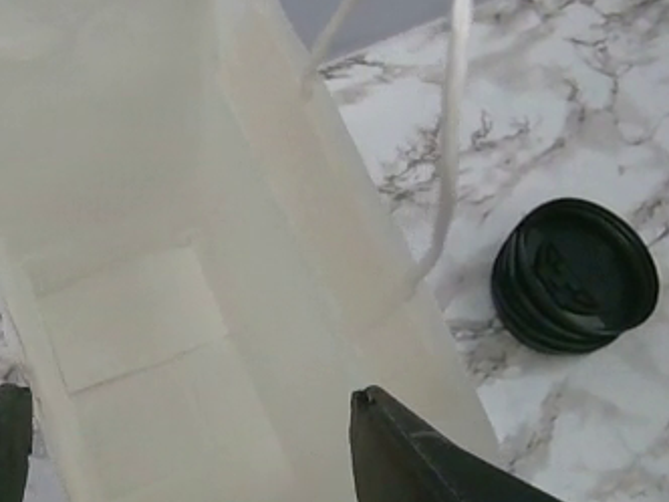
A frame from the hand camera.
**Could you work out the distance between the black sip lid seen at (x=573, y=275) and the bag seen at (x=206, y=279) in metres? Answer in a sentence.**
My estimate is 0.229 metres.

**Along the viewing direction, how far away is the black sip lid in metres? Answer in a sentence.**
I'd say 0.487 metres.

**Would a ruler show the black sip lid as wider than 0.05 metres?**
yes

